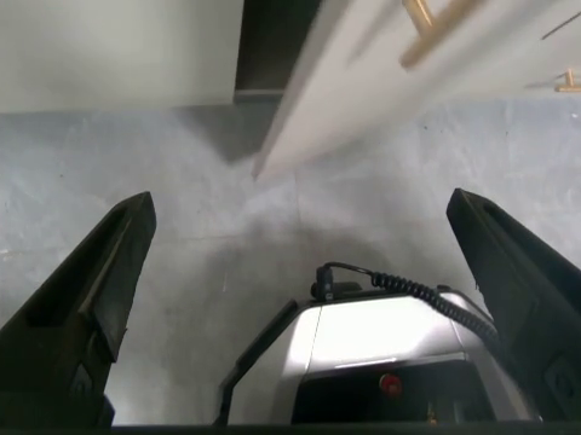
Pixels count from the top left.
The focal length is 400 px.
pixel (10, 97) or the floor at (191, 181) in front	Pixel (10, 97)
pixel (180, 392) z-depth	699 millimetres
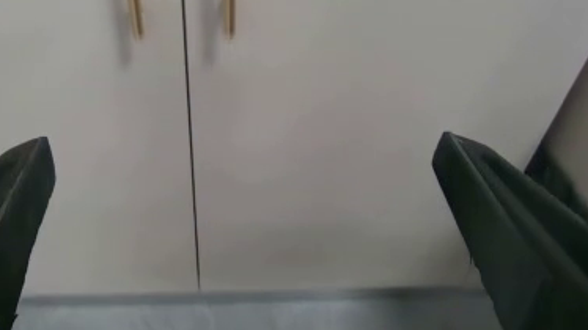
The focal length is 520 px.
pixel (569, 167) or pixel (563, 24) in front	Pixel (563, 24)
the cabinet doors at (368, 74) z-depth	514 millimetres
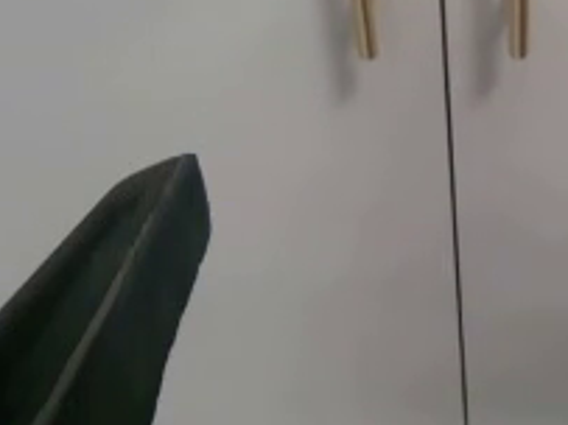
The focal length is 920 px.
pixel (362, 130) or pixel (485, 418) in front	Pixel (362, 130)
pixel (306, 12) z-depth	475 millimetres
